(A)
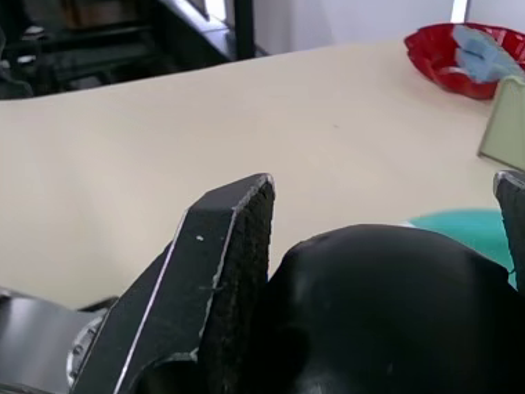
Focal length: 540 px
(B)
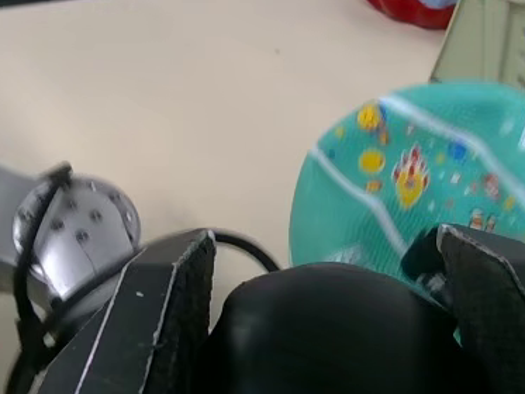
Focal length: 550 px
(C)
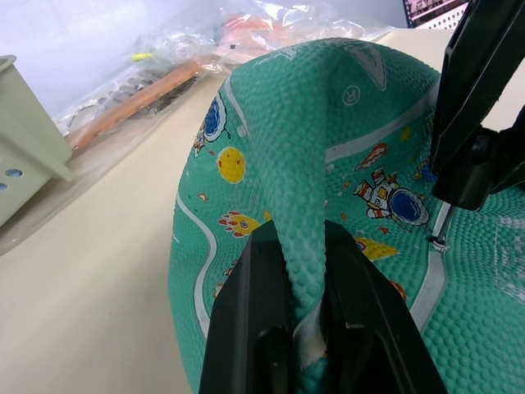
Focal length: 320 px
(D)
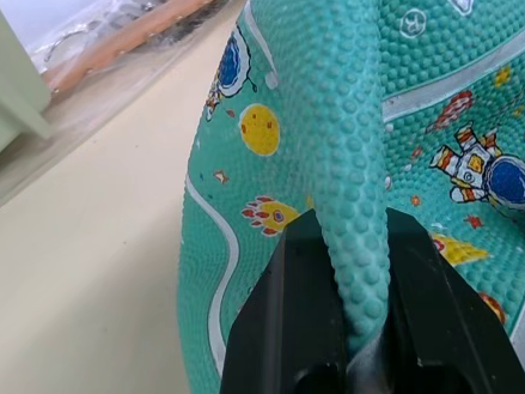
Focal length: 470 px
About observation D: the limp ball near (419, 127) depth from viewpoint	10.3 cm.
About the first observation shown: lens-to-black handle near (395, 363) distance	6.7 cm.
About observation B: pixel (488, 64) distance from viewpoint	51.9 cm.
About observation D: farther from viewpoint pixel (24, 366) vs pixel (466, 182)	Pixel (24, 366).
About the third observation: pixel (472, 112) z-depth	9.4 cm.
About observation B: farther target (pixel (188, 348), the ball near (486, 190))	The ball near (486, 190).
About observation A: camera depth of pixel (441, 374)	6.5 cm.
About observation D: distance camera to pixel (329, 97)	6.8 cm.
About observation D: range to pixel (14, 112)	33.4 cm.
